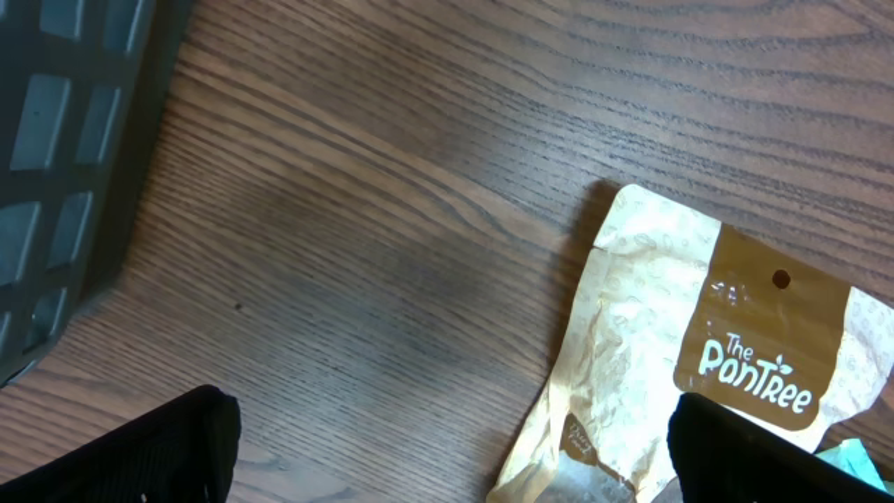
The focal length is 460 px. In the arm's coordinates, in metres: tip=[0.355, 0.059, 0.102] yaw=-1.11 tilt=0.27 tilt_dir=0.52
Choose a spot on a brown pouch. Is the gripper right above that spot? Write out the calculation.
Brown pouch: at (708, 319)
Going straight down, the gripper lands at: (450, 282)
Offset right in the picture ≈ 0.099 m
Offset up in the picture ≈ -0.005 m
Picture right, in the arm's axes = (cos(yaw), sin(yaw)) = (cos(-1.11), sin(-1.11)) = (0.445, -0.896)
Picture up, in the arm's axes = (-sin(yaw), cos(yaw)) = (0.896, 0.445)
Move = offset right × picture right + offset up × picture up = 0.099 × (0.445, -0.896) + (-0.005) × (0.896, 0.445) = (0.040, -0.091) m
New position = tip + move = (0.355, 0.059) + (0.040, -0.091) = (0.395, -0.032) m
Distance to move = √(0.040² + (-0.091)²) = 0.099 m
Lined up (within 0.02 m)? 0.099 ≥ 0.02, so no
